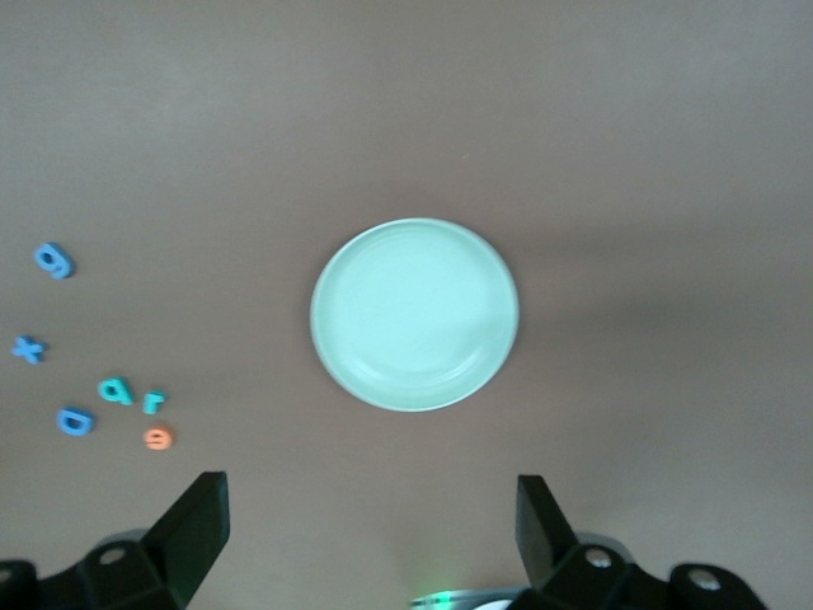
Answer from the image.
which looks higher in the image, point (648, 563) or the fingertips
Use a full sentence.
The fingertips are higher in the image.

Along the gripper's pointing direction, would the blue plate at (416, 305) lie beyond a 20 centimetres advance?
Yes.

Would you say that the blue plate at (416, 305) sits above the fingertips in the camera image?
Yes.

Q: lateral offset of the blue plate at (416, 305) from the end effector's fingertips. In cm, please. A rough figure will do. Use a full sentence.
To be in line with the blue plate at (416, 305), the fingertips should slide 2 centimetres right.

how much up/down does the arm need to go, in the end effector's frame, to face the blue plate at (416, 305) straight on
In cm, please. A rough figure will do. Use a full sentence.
In the end effector frame, the vertical misalignment between the approach axis and the blue plate at (416, 305) is 2 centimetres up.

